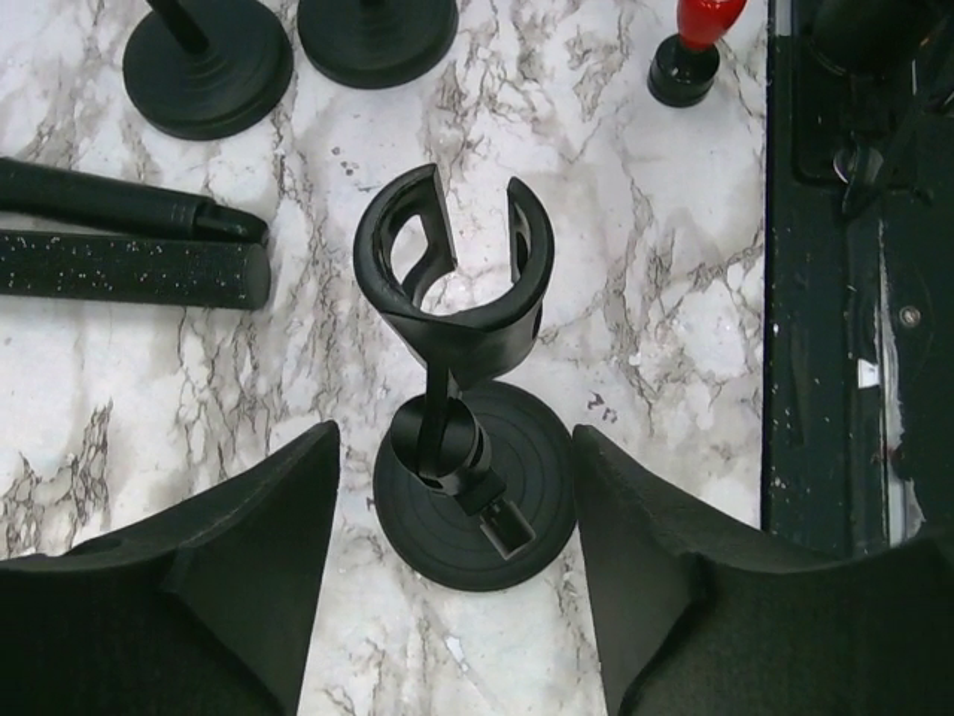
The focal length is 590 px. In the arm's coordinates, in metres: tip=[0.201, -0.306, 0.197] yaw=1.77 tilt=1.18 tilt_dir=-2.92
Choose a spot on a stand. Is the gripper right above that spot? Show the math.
Stand: at (206, 63)
Going straight down, the gripper lands at: (455, 439)
Offset right in the image ~ -0.183 m
Offset up in the image ~ 0.276 m
Image right, in the arm's axes = (cos(yaw), sin(yaw)) = (cos(1.77), sin(1.77)) = (-0.198, 0.980)
Image up, in the arm's axes = (-sin(yaw), cos(yaw)) = (-0.980, -0.198)
Move = offset right * image right + offset up * image up = -0.183 * (-0.198, 0.980) + 0.276 * (-0.980, -0.198) = (-0.234, -0.234) m
Goal = tip + move = (0.201, -0.306) + (-0.234, -0.234) = (-0.033, -0.540) m
Length of the move = sqrt((-0.234)**2 + (-0.234)**2) = 0.331 m
Lined up (within 0.02 m)? 0.331 >= 0.02, so no
